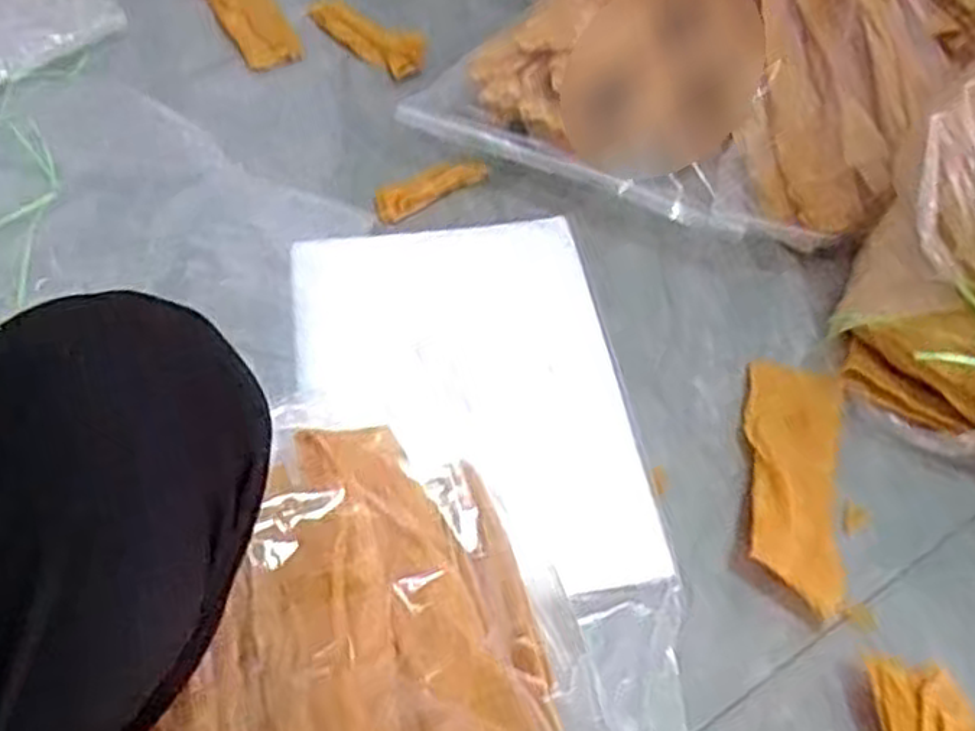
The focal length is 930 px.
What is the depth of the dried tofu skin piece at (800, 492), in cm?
73.6
